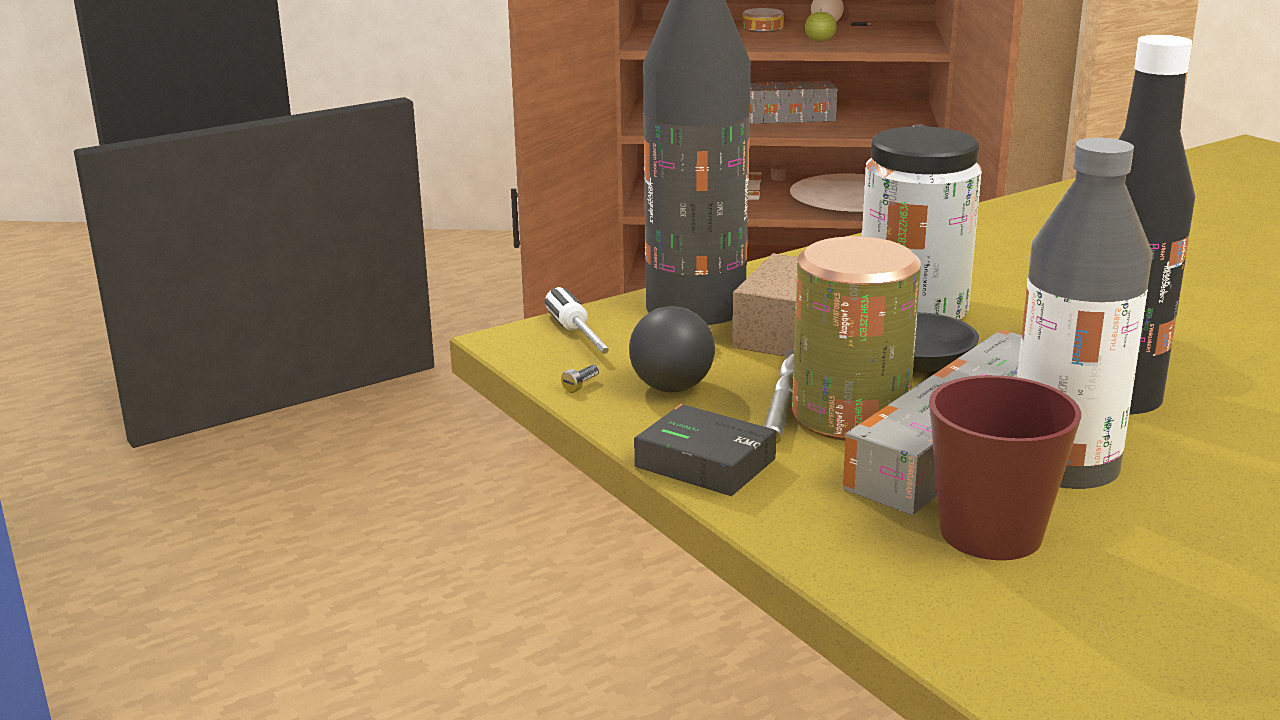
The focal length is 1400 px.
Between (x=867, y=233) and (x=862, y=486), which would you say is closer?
(x=862, y=486)

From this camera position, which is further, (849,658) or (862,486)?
(862,486)

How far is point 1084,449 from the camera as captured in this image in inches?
31.34

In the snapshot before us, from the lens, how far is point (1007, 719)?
622 mm

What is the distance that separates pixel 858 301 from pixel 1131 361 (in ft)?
0.510

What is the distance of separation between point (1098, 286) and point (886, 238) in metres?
0.254

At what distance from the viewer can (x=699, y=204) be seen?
3.257 ft

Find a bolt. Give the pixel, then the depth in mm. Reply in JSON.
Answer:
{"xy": [577, 377], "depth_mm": 924}

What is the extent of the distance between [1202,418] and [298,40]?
125.67 inches

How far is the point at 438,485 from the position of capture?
2.567 m

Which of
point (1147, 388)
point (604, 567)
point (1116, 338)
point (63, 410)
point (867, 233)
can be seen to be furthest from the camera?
point (63, 410)

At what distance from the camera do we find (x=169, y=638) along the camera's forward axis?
7.040ft

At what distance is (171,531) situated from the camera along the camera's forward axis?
7.978 ft

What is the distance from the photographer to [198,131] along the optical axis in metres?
2.590

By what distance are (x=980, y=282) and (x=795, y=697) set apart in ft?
3.433

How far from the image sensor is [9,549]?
1.788m

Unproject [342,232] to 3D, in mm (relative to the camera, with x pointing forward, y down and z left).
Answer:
(2801, -255, 595)

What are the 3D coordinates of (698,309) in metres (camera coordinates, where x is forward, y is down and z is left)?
(1.026, -0.037, -0.043)
